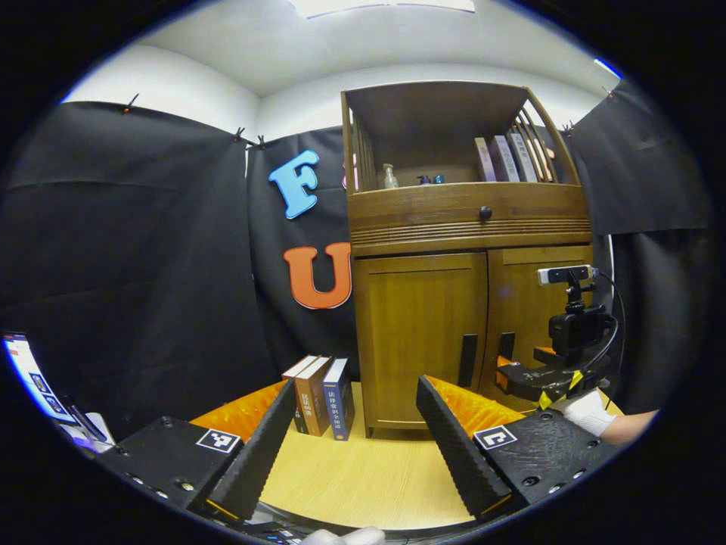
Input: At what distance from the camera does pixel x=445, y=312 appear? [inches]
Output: 17.9 in
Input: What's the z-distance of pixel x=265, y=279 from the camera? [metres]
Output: 1.011 m
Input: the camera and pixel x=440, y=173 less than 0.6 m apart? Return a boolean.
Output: False
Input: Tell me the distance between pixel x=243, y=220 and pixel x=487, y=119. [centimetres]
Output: 106.7 cm
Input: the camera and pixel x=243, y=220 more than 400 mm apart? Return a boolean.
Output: True
